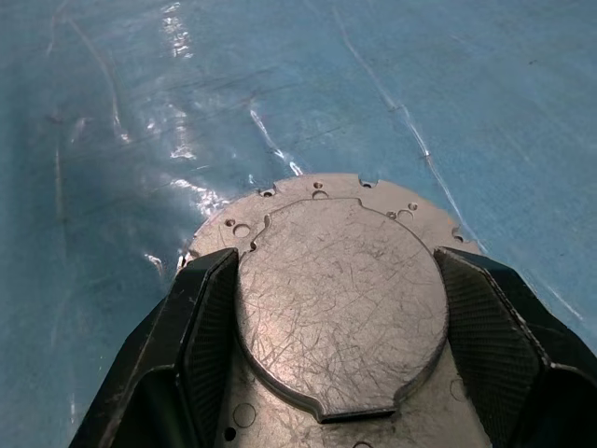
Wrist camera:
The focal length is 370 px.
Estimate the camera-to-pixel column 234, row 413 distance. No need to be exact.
approx. 80 mm
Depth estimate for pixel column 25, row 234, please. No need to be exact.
approx. 164 mm
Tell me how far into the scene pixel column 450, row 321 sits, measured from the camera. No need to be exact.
approx. 91 mm
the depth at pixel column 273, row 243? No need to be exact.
approx. 100 mm
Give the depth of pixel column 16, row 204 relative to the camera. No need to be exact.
approx. 174 mm
